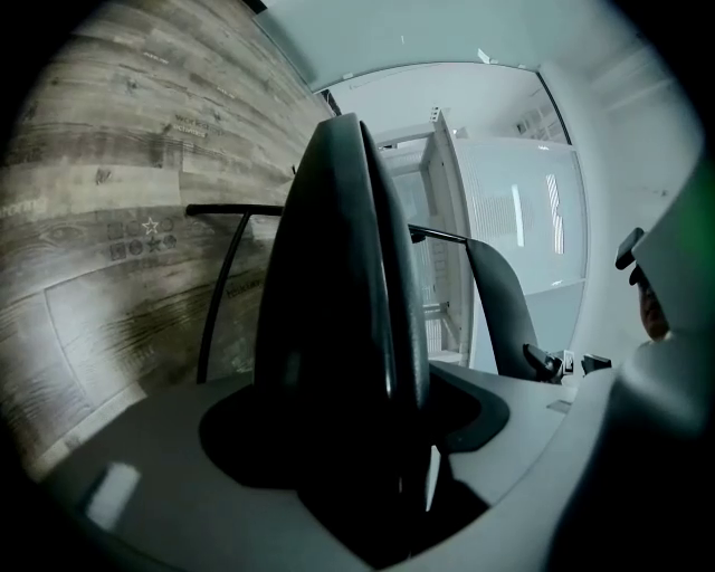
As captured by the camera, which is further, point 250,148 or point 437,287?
point 437,287

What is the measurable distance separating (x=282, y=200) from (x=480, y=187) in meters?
1.33

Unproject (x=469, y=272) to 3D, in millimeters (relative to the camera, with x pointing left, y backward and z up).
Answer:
(-491, -644, 50)

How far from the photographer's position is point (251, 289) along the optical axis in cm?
46.0

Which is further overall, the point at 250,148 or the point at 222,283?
the point at 250,148

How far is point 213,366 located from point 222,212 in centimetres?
39.4

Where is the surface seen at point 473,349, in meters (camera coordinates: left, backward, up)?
(-0.605, -0.733, -0.338)

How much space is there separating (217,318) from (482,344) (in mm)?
1864

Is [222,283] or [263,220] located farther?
[263,220]

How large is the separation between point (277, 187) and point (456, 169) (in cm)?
73.9

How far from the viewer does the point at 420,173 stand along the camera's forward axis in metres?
1.02

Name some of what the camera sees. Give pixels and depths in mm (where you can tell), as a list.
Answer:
- backrest (502,303): 360 mm
- seat (335,335)

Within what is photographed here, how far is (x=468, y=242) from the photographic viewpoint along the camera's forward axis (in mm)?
418

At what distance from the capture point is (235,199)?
41.3cm

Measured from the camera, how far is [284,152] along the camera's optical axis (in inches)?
25.72

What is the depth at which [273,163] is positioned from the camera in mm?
578

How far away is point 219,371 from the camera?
0.31 m

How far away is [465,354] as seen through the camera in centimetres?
77.3
